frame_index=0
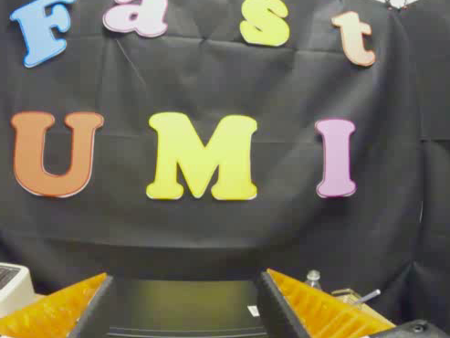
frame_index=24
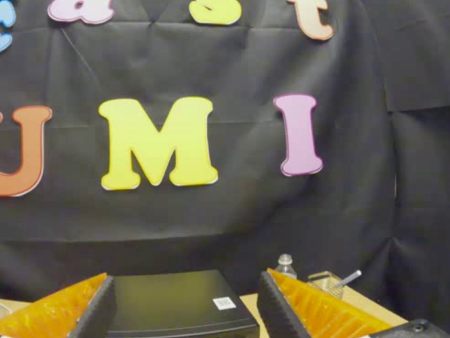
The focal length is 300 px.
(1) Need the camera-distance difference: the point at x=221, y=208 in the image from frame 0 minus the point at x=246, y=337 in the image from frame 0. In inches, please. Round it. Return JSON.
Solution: {"answer_in": 21}
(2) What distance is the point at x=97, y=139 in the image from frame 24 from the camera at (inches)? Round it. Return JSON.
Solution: {"answer_in": 32}
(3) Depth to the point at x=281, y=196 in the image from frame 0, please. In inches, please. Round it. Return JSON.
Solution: {"answer_in": 38}
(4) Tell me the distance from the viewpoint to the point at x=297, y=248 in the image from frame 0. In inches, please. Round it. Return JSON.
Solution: {"answer_in": 38}
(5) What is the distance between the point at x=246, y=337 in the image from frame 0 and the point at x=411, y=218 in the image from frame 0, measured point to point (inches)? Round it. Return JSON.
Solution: {"answer_in": 38}
